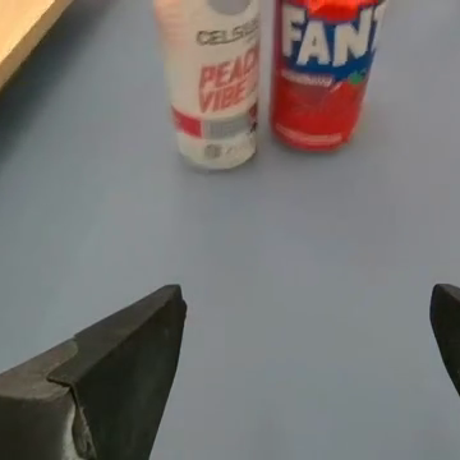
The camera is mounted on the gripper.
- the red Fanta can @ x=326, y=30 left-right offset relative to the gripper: 2 cm right
